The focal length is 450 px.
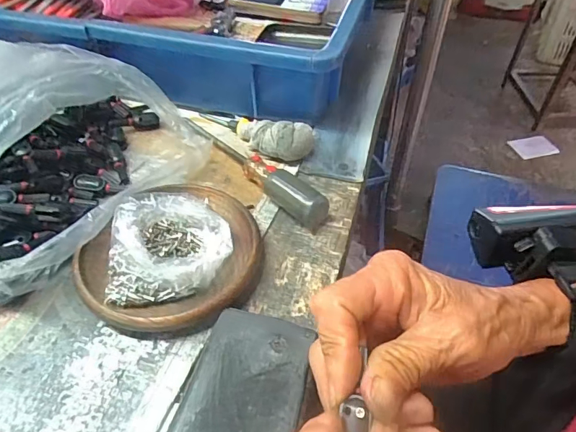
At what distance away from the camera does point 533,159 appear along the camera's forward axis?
1.400 m

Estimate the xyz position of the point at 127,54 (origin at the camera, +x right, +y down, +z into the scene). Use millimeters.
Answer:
(-140, -141, 391)

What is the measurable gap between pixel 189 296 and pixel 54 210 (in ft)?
0.380

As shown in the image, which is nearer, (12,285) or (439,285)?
(439,285)

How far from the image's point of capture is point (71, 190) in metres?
0.337

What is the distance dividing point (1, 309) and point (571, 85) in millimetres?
1940

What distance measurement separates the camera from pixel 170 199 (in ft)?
0.981

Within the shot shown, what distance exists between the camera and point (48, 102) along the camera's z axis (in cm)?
31.8

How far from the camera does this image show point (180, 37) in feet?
1.190

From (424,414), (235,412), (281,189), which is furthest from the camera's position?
(281,189)

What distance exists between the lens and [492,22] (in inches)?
83.97

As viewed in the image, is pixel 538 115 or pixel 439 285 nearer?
pixel 439 285

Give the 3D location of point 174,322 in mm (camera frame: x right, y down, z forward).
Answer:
(-64, 60, 251)

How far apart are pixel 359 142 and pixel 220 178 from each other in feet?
0.398

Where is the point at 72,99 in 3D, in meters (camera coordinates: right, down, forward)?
(-0.165, -0.089, 0.344)

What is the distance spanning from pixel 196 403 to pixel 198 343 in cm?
3.9

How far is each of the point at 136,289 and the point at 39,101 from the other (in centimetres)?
15.4

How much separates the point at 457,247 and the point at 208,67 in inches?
30.33

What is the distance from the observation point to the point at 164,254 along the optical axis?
29.7 cm

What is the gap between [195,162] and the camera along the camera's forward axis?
36.8 cm

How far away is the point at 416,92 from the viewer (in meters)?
1.467

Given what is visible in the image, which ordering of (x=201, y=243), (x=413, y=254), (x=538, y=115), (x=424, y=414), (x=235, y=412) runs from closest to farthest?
(x=424, y=414), (x=235, y=412), (x=201, y=243), (x=413, y=254), (x=538, y=115)
